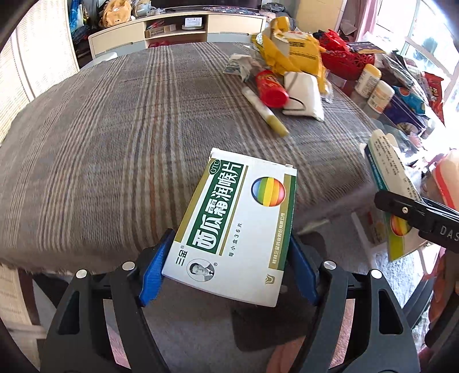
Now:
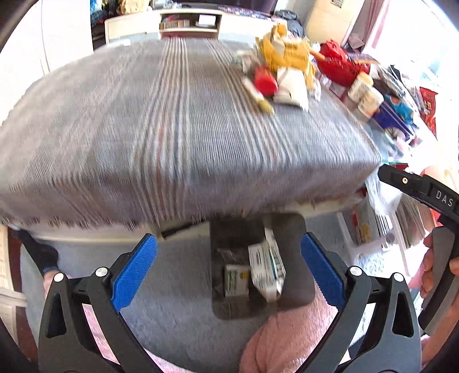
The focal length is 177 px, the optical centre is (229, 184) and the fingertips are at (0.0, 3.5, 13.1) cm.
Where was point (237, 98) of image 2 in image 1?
[240, 116]
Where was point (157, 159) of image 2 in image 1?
[151, 226]
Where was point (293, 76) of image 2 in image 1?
[304, 82]
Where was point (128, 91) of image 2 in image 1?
[109, 123]
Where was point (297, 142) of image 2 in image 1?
[319, 169]
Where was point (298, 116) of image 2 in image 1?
[315, 132]
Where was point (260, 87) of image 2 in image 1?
[266, 100]
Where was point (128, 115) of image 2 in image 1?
[109, 159]
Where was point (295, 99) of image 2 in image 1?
[310, 110]
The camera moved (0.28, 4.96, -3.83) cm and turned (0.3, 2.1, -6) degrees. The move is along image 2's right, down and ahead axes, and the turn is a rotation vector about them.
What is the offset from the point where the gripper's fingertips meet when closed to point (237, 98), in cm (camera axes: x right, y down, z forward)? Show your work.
Match in image 1: (240, 116)
Lens distortion: too large to triangulate
Estimated depth ≈ 23.8 cm
Right of the camera ≈ 1.1 cm
Down from the camera ≈ -12.7 cm
From the fingertips = (right, down, depth) − fingertips = (1.1, -12.7, 23.8) − (0.0, 3.5, 13.1) = (1.1, -16.2, 10.7) cm
Between the fingers? no
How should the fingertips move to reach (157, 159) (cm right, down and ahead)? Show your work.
Match in image 1: (151, 226)
Lens distortion: small
Corrected for the turn = (151, 226) rotated by (-0.3, -2.1, 6) degrees = (139, 219)
Shift in y = 219 − 159 = 60 px
Pixels from centre = 219 − 184 = 35 px
Depth = (focal length × move down − pixels from centre × move ahead) / shift = (177 × 4.96 − 35 × (-3.83)) / 60 = (877.92 − (-134.05)) / 60 = 1011.97 / 60 = 16.9 cm
Right of the camera ≈ -7.4 cm
Down from the camera ≈ -2.5 cm
From the fingertips = (right, down, depth) − fingertips = (-7.4, -2.5, 16.9) − (0.0, 3.5, 13.1) = (-7.4, -6.0, 3.8) cm
Between the fingers? no
